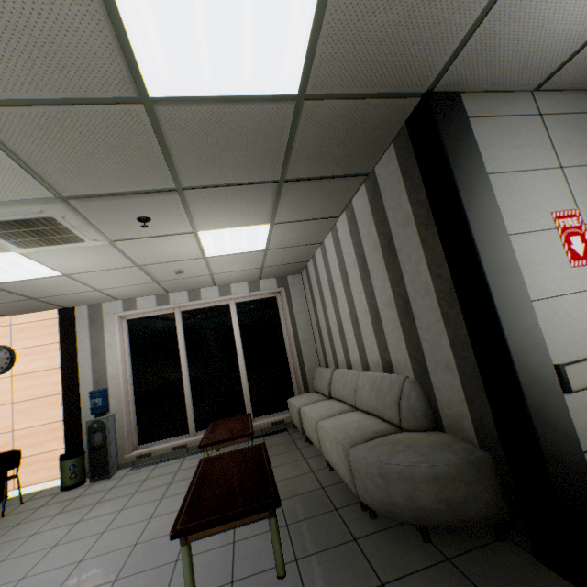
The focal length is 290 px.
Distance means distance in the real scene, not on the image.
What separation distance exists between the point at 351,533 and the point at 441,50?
369 cm

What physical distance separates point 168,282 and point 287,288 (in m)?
2.60

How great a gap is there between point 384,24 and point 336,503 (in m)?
3.91

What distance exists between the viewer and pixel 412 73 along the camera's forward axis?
2023mm

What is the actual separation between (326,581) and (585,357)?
2.36 m

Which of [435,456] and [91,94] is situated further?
[435,456]

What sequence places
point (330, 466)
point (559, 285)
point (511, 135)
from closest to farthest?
point (559, 285), point (511, 135), point (330, 466)

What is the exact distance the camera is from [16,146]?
1980mm

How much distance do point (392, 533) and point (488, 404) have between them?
1.34 meters

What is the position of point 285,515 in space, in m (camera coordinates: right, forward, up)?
(-0.08, 2.97, -2.24)

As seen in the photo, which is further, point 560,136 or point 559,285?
point 560,136

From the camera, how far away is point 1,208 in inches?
99.4

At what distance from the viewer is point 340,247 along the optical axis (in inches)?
172

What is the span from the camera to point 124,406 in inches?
229

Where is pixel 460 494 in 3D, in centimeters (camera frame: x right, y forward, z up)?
(121, 212, -145)

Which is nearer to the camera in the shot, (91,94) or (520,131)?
(91,94)

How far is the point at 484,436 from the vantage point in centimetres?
220

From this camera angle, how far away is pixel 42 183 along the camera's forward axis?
7.87 feet

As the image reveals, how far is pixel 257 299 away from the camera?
6941 millimetres

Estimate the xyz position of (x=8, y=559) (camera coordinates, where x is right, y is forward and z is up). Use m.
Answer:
(-3.06, 3.16, -2.87)

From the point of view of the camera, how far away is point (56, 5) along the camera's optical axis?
1.30m

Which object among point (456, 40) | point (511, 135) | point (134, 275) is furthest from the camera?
point (134, 275)

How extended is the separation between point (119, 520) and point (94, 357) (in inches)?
134
